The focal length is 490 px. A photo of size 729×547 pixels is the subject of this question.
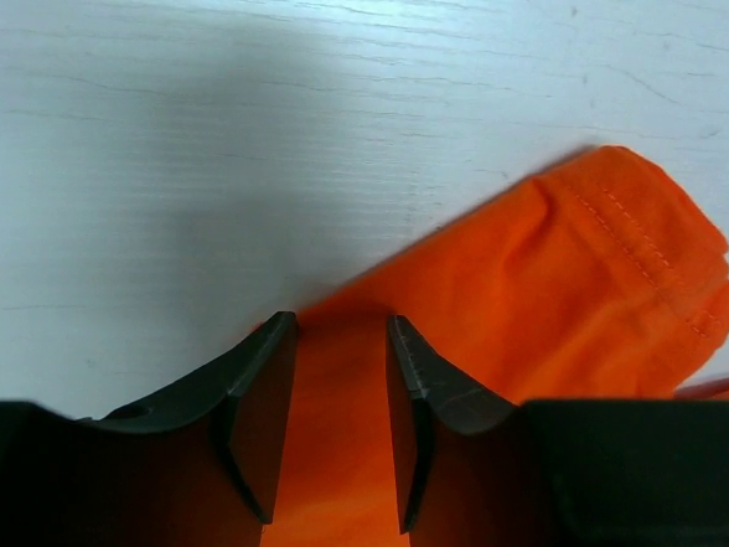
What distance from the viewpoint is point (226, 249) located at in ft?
0.468

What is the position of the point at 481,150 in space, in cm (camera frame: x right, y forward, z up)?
(3.4, 14.3, 3.6)

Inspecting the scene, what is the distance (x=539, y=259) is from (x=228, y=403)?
0.105m

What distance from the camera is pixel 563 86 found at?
0.139 metres

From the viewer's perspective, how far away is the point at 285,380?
0.449 ft

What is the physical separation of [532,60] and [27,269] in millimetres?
153

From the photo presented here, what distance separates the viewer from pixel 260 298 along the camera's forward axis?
5.98 inches

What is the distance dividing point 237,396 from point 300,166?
7.2cm

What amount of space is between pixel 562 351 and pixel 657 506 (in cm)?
14.0

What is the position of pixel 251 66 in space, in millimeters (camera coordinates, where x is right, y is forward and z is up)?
(-29, 121, 52)

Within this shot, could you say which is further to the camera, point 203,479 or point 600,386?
point 600,386

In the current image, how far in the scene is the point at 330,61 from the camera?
4.90 inches

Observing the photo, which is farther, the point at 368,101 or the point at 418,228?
the point at 418,228

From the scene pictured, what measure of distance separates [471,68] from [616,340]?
99 millimetres

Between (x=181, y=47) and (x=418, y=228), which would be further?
(x=418, y=228)

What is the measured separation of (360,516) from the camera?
7.53 inches

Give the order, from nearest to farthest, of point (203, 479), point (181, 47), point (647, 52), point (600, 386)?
1. point (203, 479)
2. point (181, 47)
3. point (647, 52)
4. point (600, 386)

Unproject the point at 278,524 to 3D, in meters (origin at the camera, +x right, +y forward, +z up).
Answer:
(-0.033, 0.185, -0.096)

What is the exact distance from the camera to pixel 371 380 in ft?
0.541

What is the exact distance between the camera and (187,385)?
0.090 m

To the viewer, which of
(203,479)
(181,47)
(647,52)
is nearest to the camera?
(203,479)

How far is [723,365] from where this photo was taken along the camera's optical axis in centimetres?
20.5

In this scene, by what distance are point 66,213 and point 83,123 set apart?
26 millimetres
